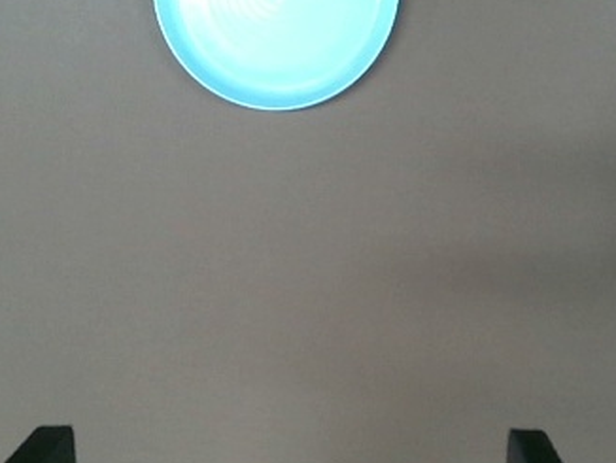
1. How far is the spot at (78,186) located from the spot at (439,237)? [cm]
29.7
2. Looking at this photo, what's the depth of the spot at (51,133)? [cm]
59.5
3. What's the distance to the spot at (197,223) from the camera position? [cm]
60.5
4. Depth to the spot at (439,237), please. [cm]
59.3
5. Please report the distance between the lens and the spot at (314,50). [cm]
56.0
